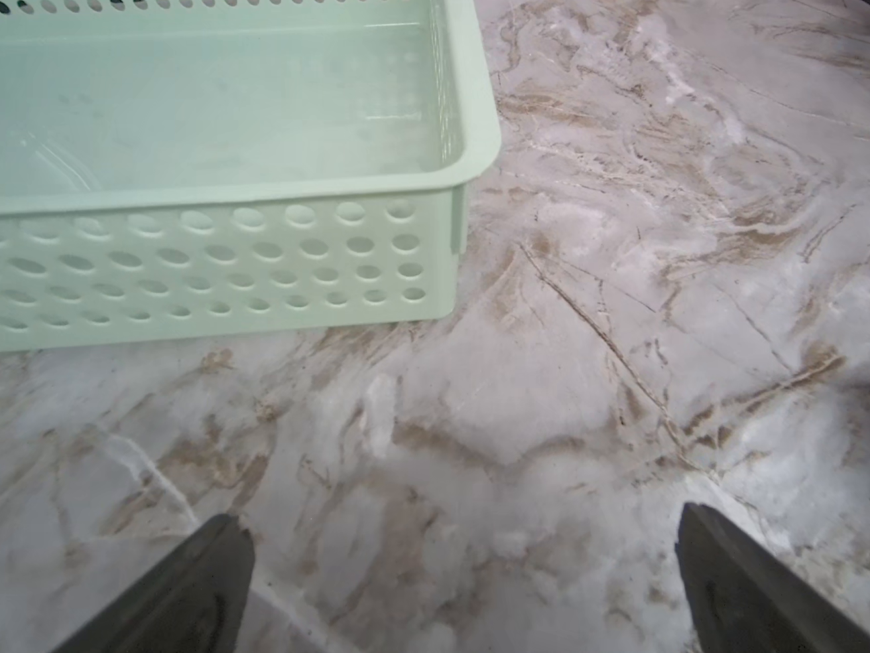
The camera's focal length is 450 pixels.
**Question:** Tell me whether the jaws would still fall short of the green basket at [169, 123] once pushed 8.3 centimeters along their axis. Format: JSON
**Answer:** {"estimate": true}

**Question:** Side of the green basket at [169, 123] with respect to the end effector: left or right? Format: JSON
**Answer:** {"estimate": "left"}

